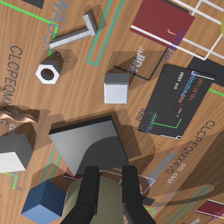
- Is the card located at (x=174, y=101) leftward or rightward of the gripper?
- Right
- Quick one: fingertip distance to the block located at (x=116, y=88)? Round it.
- 0.08 m
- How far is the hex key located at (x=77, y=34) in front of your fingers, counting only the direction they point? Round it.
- 0.10 m
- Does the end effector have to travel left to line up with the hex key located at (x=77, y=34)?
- Yes
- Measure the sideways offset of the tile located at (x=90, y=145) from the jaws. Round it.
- Left: 0.03 m
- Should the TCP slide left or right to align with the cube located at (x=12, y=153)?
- Left
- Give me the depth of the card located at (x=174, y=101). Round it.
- 0.24 m
